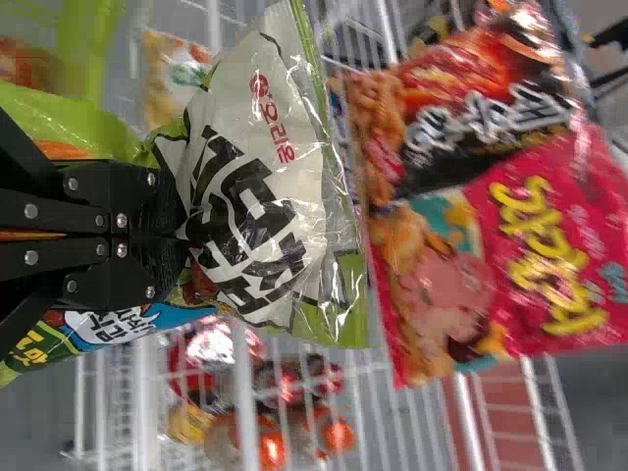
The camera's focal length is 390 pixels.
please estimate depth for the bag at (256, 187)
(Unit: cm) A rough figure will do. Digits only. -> 16
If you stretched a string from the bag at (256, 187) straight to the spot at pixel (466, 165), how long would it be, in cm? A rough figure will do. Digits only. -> 25
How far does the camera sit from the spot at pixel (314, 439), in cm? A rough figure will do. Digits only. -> 46
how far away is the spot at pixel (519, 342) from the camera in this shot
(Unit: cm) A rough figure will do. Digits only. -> 30
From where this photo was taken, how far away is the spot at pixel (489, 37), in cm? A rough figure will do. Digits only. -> 35
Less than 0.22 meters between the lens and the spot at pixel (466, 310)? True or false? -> False
